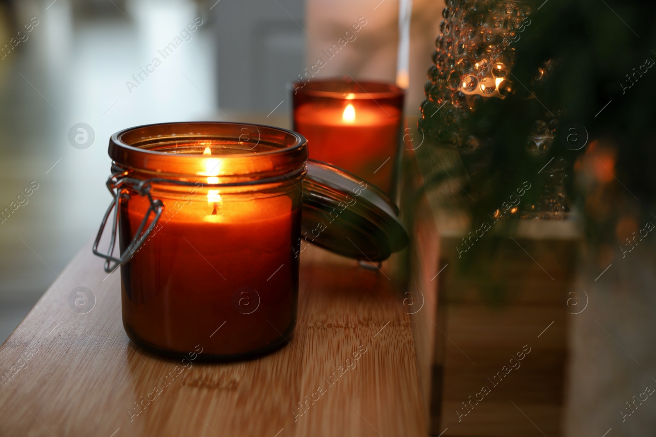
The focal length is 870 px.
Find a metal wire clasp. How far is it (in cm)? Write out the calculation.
Pixel: (115, 206)
Opposite edges: (111, 271), (136, 180)
Apparent size = √((136 − 111)² + (271 − 180)²) = 94 px
True size ≈ 4.4 cm
Depth = focal length × true size / apparent size = 870 × 4.4 / 94 = 40.7 cm
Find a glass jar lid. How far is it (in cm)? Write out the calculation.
Pixel: (349, 216)
Opposite edges: (304, 181), (399, 250)
Apparent size = √((399 − 304)² + (250 − 181)²) = 117 px
True size ≈ 6.4 cm
Depth = focal length × true size / apparent size = 870 × 6.4 / 117 = 47.6 cm
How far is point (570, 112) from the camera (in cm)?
23.4
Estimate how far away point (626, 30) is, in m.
0.235
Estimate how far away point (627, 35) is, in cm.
23.6
